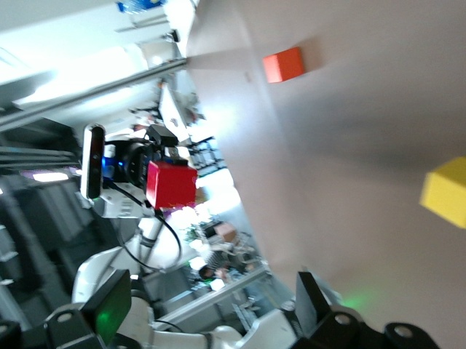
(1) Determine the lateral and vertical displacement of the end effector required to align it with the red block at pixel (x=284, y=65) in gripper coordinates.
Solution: right by 10.1 centimetres / up by 21.4 centimetres
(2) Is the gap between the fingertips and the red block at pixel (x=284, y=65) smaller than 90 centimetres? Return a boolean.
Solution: true
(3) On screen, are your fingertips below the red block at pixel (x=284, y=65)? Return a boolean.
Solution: true
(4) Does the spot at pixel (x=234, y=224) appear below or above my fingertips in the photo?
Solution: above
